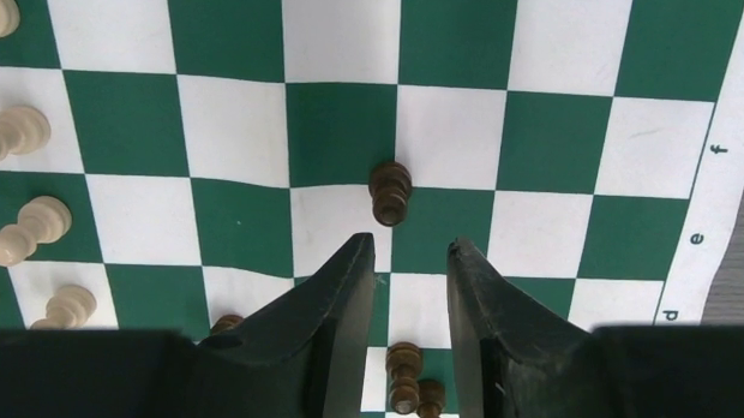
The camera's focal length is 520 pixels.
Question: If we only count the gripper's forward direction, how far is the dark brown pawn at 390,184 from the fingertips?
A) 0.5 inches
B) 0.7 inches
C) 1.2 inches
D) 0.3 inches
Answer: C

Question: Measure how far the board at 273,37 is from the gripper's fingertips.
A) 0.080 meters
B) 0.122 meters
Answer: A

